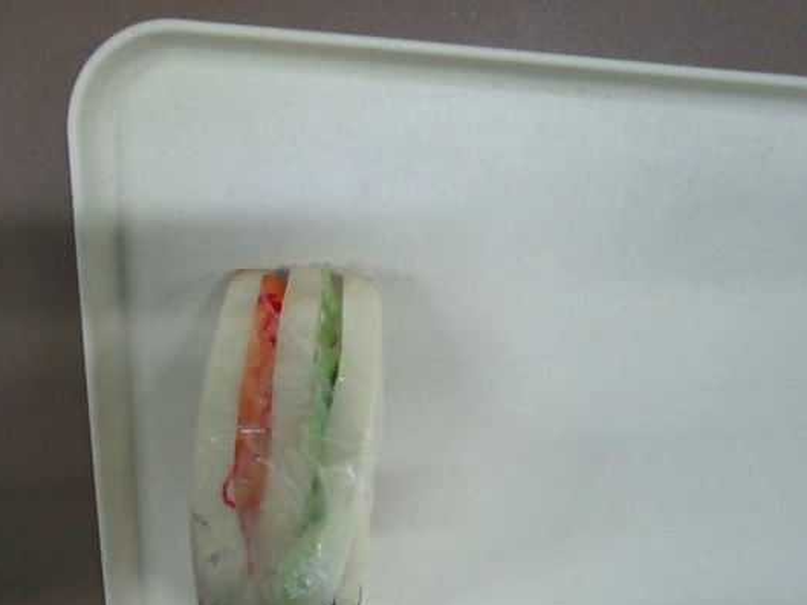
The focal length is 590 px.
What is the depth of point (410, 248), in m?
0.211
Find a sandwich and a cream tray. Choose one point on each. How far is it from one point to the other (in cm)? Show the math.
Sandwich: at (285, 459), depth: about 13.9 cm
Cream tray: at (602, 306), depth: about 22.1 cm
Difference in the image plane: about 11.7 cm
Depth difference = 22.1 - 13.9 = 8.2 cm
Total distance = sqrt(difference in the image plane^2 + depth difference^2) = sqrt(11.7^2 + 8.2^2) = 14.3 cm
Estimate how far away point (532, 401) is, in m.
0.231
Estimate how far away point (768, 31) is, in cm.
19.6
